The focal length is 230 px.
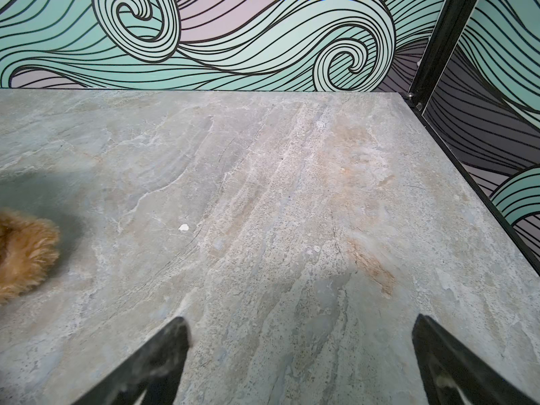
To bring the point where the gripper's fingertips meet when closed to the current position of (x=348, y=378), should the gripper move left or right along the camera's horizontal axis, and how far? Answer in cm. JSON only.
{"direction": "right", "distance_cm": 3.9}

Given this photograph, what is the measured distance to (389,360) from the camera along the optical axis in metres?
0.148

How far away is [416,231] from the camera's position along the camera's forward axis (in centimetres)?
20.9

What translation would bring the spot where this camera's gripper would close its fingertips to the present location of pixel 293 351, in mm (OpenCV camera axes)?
(5, 46, 62)

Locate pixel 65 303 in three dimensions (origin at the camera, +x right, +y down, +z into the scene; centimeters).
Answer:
(-14.6, 6.8, 18.8)

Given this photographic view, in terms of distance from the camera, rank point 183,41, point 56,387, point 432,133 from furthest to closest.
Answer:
1. point 183,41
2. point 432,133
3. point 56,387

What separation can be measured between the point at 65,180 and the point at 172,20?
0.867 feet

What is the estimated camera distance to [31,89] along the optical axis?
0.389 metres

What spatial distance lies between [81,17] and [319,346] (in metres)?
0.507

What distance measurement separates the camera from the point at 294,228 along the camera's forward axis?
217 millimetres

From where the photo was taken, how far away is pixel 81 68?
0.412 meters

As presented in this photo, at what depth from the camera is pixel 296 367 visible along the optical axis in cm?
15.1

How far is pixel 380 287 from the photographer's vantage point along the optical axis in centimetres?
17.8

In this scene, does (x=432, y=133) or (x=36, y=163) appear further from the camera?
(x=432, y=133)

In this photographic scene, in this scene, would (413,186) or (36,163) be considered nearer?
(413,186)

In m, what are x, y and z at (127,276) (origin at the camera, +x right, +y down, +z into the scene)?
(-0.110, 0.055, 0.197)

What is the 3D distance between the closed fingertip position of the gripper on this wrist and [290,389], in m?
0.078

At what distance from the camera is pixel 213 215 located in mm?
231

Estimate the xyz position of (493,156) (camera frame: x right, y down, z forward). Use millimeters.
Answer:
(313, -60, 280)

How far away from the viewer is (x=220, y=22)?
0.364m

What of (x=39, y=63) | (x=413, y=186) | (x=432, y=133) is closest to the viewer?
(x=413, y=186)

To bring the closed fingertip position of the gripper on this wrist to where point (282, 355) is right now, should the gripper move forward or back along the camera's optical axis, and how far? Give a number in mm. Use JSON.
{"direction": "forward", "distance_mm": 61}

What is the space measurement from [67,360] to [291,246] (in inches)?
6.43

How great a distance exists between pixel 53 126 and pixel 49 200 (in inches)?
5.32

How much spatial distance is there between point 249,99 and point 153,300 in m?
0.294

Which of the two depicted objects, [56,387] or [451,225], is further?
[451,225]

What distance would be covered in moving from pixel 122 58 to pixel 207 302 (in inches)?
16.13
